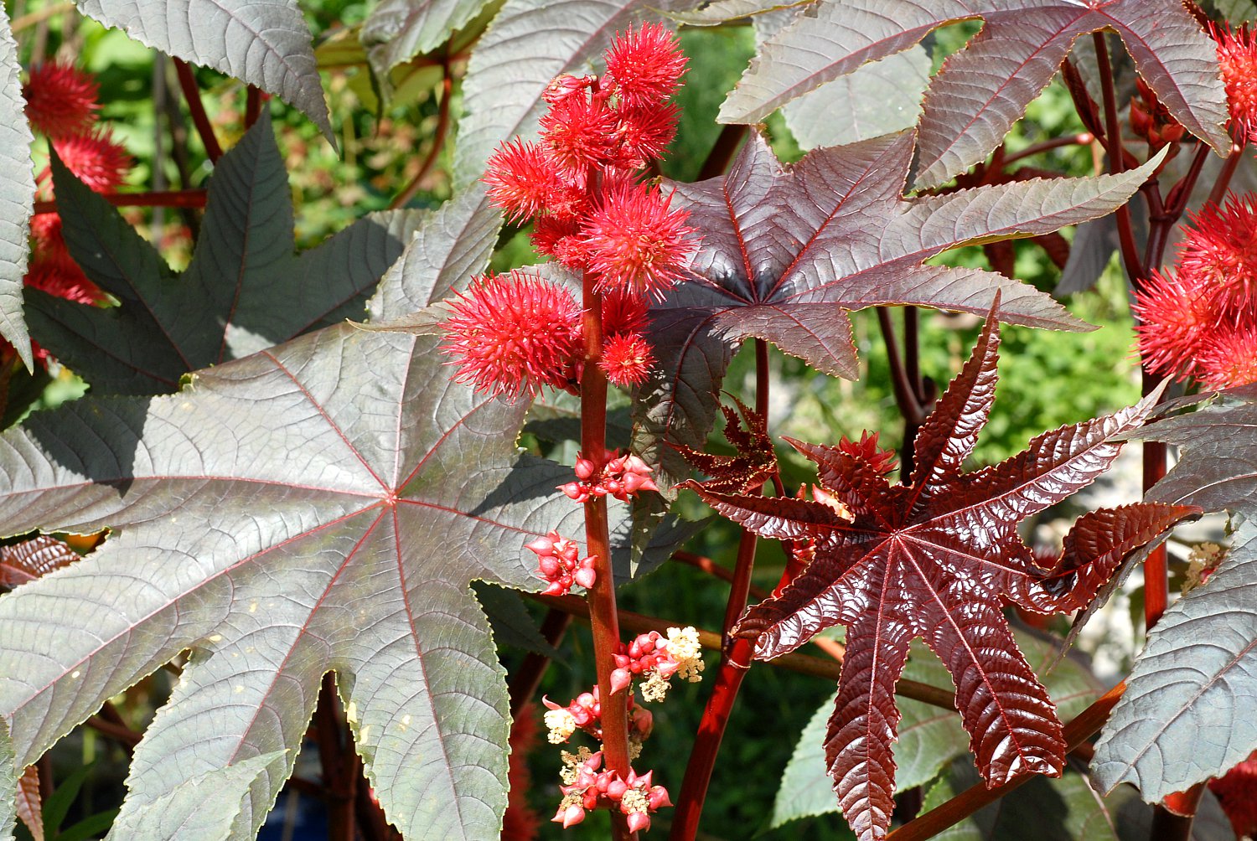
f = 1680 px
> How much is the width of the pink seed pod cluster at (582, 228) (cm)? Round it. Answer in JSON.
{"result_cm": 5}
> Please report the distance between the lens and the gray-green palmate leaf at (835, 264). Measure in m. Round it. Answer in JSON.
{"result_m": 0.42}
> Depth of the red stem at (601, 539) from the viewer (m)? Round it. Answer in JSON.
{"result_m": 0.37}
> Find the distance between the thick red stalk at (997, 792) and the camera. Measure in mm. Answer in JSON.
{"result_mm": 410}
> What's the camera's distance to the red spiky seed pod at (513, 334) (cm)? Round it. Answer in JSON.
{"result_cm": 37}
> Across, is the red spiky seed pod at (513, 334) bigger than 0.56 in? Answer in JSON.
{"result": true}
